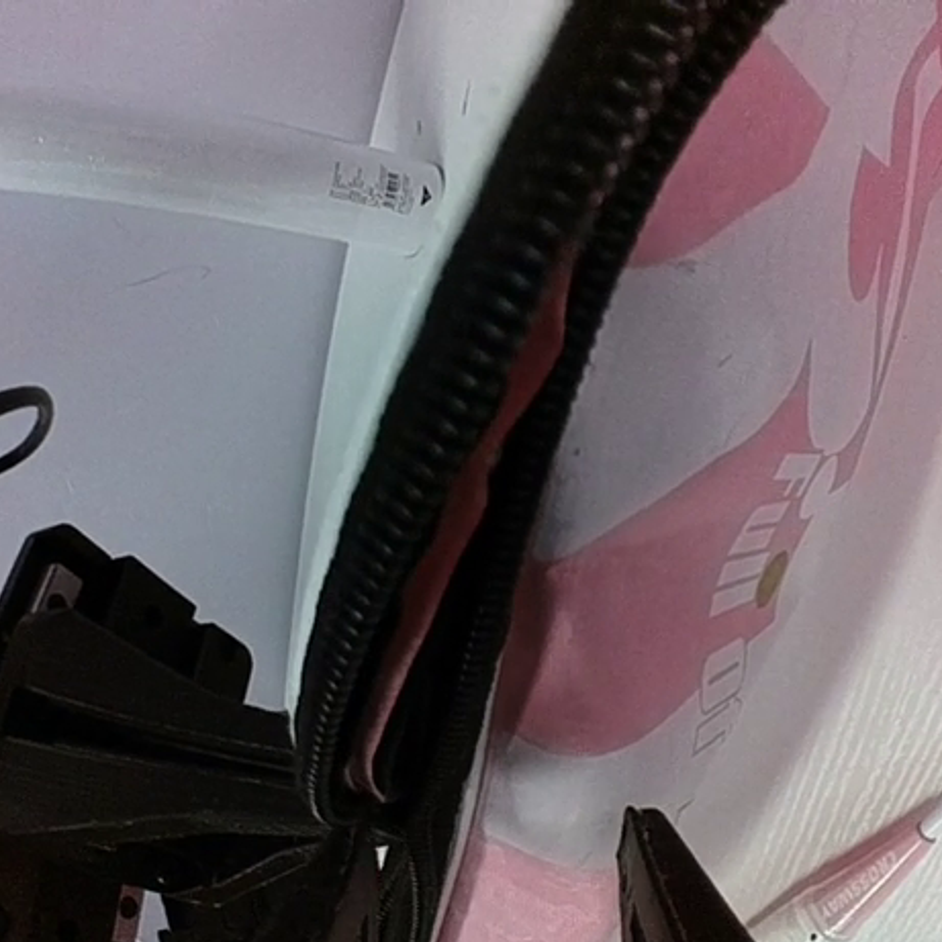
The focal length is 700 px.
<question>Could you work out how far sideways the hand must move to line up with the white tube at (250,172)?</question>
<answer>left: 13.8 centimeters</answer>
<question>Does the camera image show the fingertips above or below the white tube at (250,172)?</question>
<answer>below</answer>
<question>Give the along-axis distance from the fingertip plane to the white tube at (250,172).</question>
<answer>33.9 centimeters</answer>
